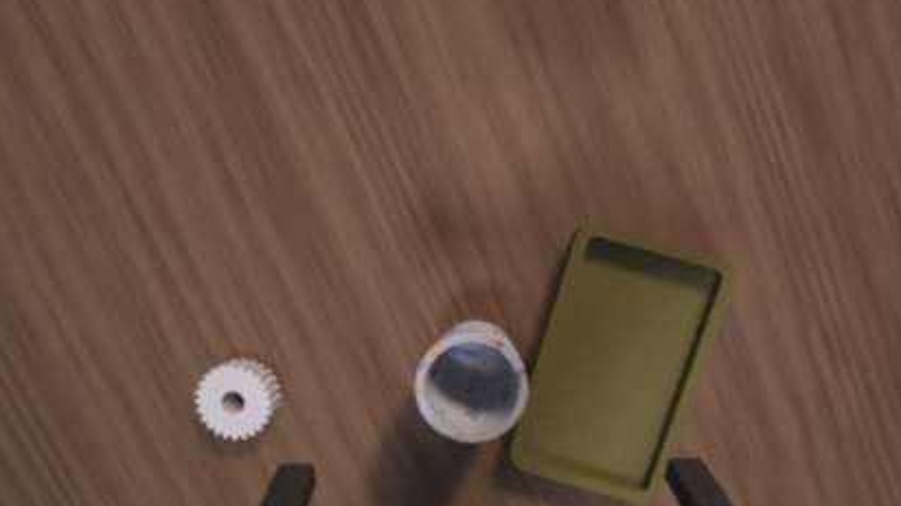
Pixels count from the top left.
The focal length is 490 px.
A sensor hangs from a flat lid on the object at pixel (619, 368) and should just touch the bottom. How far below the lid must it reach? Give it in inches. 0.4 inches
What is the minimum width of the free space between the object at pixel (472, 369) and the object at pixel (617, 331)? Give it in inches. 0.3 inches
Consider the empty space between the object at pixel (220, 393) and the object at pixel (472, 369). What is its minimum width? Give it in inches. 3.6 inches
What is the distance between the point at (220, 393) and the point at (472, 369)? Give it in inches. 5.7 inches
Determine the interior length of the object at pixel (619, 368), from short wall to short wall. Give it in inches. 5.1 inches
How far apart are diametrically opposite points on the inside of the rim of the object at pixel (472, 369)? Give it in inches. 1.7 inches
